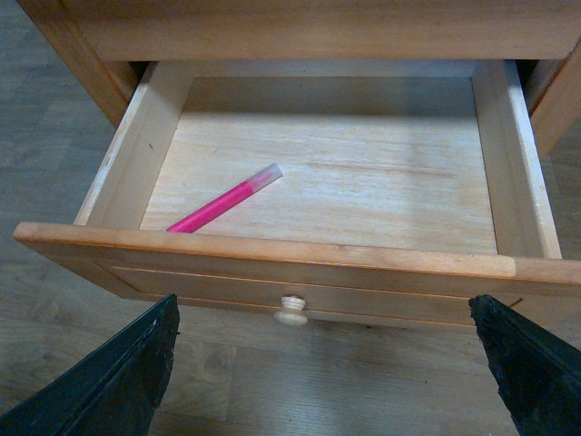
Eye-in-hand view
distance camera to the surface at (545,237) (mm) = 236
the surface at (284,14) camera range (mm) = 259
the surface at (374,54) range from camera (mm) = 280
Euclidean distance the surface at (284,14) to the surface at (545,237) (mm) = 236
